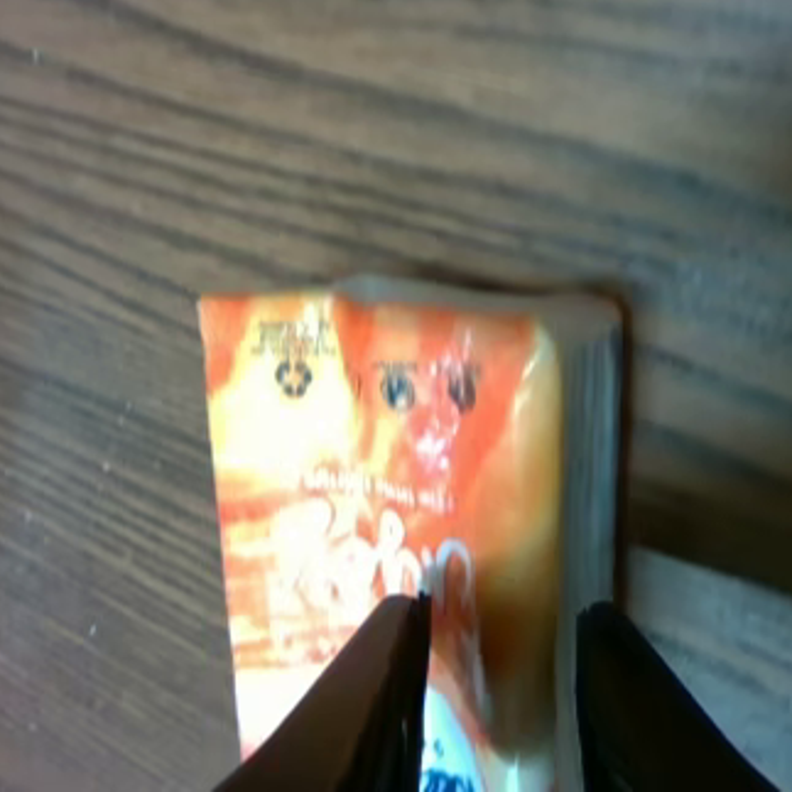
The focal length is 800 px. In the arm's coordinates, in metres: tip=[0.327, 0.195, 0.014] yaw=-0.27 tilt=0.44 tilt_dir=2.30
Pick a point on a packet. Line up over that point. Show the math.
Packet: at (413, 398)
Where the gripper would land: (506, 639)
Gap right in the picture ≈ -0.014 m
Gap up in the picture ≈ 0.027 m
Picture right, in the arm's axes = (cos(yaw), sin(yaw)) = (cos(-0.27), sin(-0.27)) = (0.964, -0.267)
Picture up, in the arm's axes = (-sin(yaw), cos(yaw)) = (0.267, 0.964)
Move = gap right × picture right + gap up × picture up = -0.014 × (0.964, -0.267) + 0.027 × (0.267, 0.964) = (-0.006, 0.030) m
Goal = tip + move = (0.327, 0.195) + (-0.006, 0.030) = (0.321, 0.225) m
Length of the move = √((-0.006)² + 0.030²) = 0.031 m
Lined up to begin with (within 0.02 m)? 0.031 ≥ 0.02, so no
